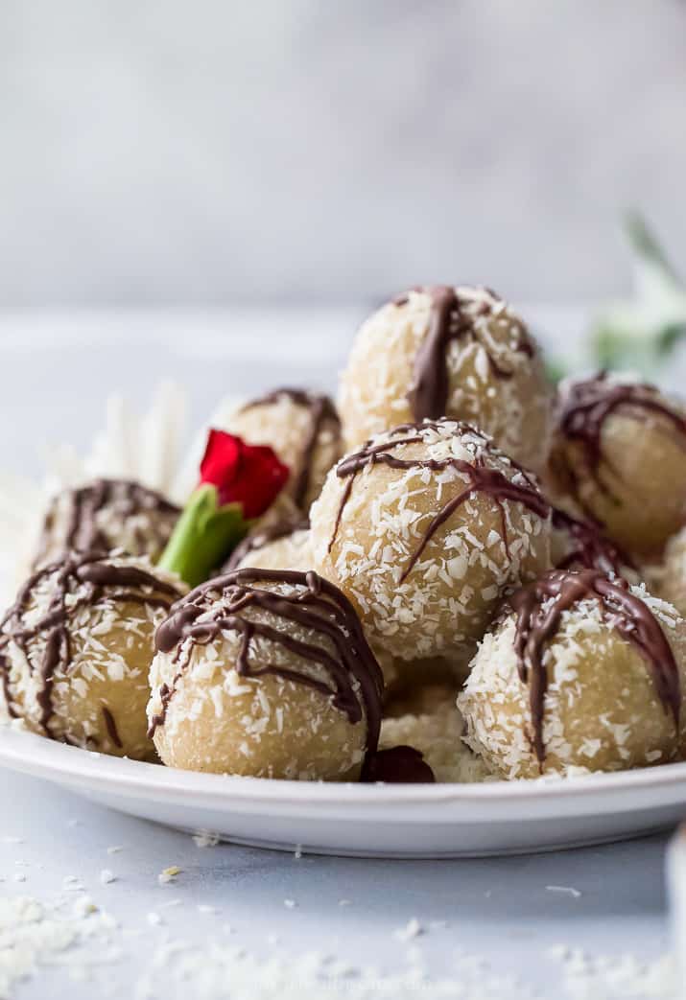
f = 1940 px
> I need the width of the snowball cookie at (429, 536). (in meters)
about 0.035 meters
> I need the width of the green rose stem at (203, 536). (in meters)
about 0.011 meters
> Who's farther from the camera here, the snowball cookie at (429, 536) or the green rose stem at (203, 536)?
the green rose stem
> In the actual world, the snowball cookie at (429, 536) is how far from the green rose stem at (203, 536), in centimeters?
about 7.2 centimeters
